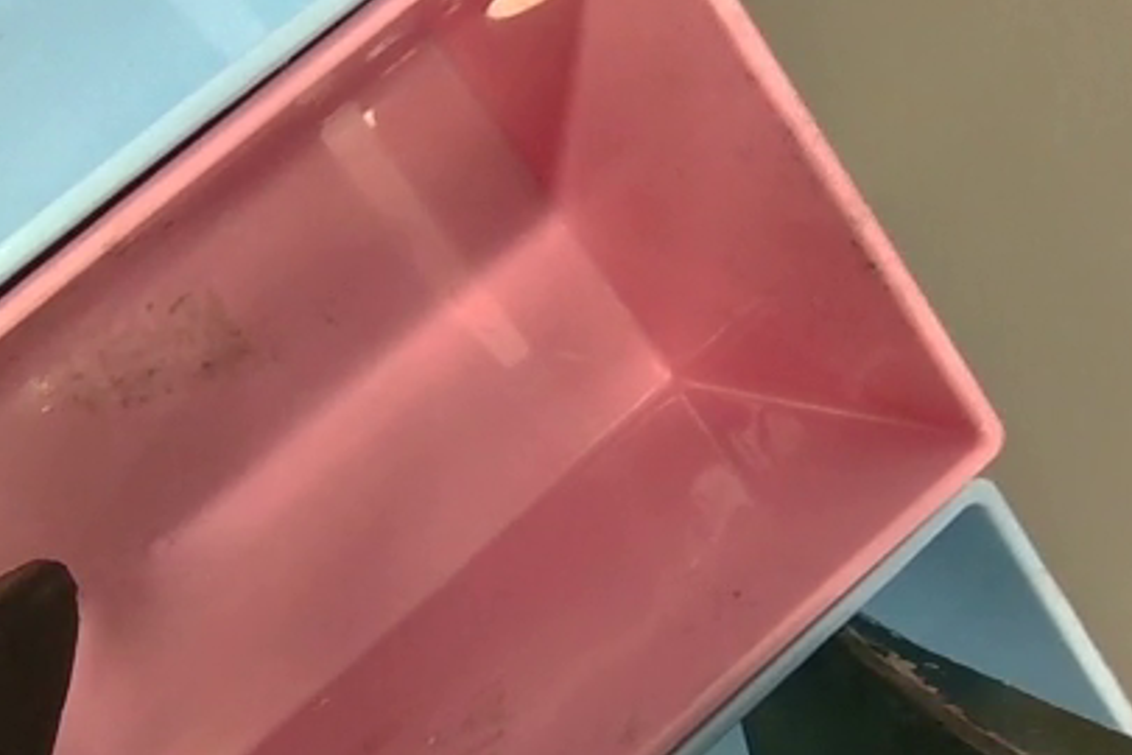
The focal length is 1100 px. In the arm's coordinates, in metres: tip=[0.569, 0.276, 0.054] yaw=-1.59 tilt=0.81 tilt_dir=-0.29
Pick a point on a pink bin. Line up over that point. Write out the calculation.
Pink bin: at (445, 432)
Spot straight below the gripper: (364, 560)
Gap right in the picture ≈ 0.013 m
Gap up in the picture ≈ 0.019 m
Picture right, in the arm's axes = (cos(yaw), sin(yaw)) = (cos(-1.59), sin(-1.59)) = (-0.019, -1.000)
Picture up, in the arm's axes = (-sin(yaw), cos(yaw)) = (1.000, -0.019)
Move = gap right × picture right + gap up × picture up = 0.013 × (-0.019, -1.000) + 0.019 × (1.000, -0.019) = (0.019, -0.013) m
Goal = tip + move = (0.569, 0.276) + (0.019, -0.013) = (0.588, 0.263) m
Distance to move = √(0.019² + (-0.013)²) = 0.023 m
Already lined up (within 0.02 m)? 0.023 ≥ 0.02, so no
